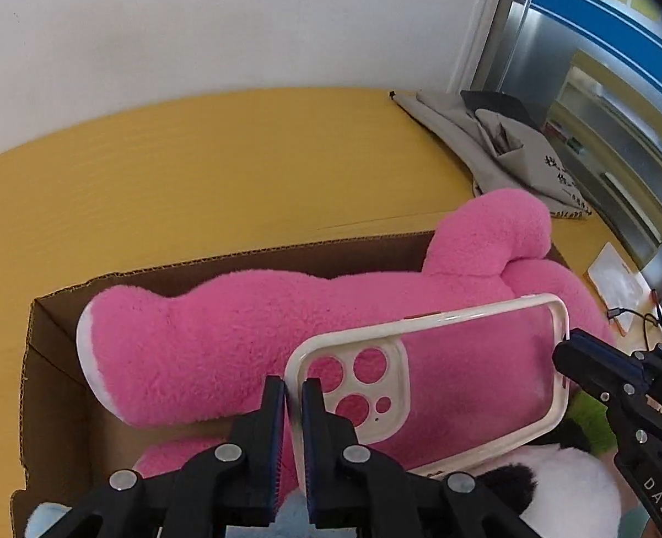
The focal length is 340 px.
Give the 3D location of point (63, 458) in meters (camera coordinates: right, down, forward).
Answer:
(-0.166, 0.118, 0.137)

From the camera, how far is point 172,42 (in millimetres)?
426

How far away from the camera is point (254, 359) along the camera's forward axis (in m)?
0.143

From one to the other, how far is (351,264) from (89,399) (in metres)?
0.214

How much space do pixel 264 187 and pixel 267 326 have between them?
0.258 m

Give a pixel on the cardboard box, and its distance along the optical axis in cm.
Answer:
[37,356], 14.4 cm

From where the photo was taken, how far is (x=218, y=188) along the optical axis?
357 mm

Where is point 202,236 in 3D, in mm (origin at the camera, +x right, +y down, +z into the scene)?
(-122, -33, 305)

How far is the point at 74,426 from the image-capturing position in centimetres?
16.3

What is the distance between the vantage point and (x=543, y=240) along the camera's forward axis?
0.696ft

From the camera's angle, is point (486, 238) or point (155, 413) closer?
point (155, 413)

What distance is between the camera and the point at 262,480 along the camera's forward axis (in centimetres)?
6.3

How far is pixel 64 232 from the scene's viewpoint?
27.5cm

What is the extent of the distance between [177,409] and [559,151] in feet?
2.818

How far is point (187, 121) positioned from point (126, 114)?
133 mm

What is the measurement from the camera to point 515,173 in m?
0.456

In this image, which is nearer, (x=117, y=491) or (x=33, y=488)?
(x=117, y=491)

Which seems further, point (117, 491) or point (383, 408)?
point (383, 408)
